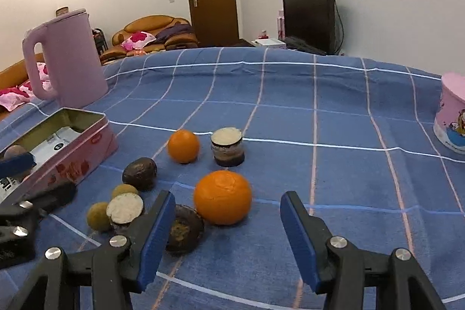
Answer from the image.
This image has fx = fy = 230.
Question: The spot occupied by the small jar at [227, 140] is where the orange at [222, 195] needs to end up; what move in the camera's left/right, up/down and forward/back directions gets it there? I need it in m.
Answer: 0.003 to the right, 0.040 up, 0.066 forward

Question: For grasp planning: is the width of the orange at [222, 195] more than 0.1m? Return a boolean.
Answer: false

